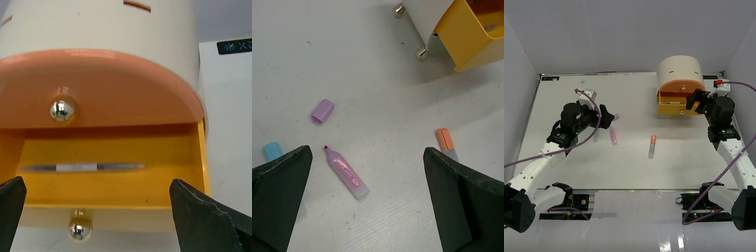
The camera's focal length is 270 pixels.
What's the forward offset of the pen near <83, 167> from the fingertips along the tool axis? [inches] Round it.
About 4 inches.
To get my fingers lined up with the pen near <83, 167>, which way and how far do I move sideways? [inches] Round it.
Left by 1 inch.
